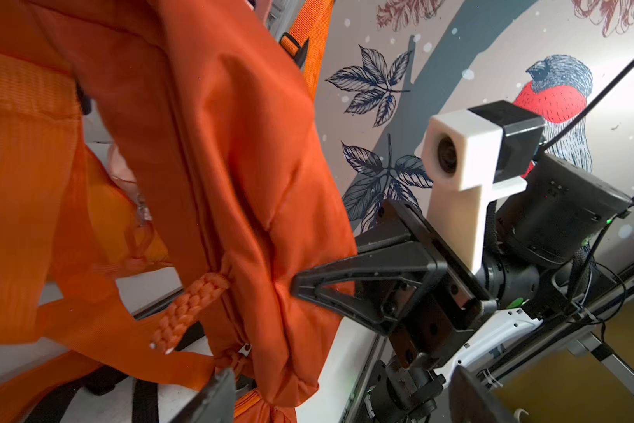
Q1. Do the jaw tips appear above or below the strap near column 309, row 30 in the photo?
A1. below

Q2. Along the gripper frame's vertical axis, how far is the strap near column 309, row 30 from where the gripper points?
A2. up 0.156 m

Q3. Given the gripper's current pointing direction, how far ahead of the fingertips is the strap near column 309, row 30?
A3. 0.394 m

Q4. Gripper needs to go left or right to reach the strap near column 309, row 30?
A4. left

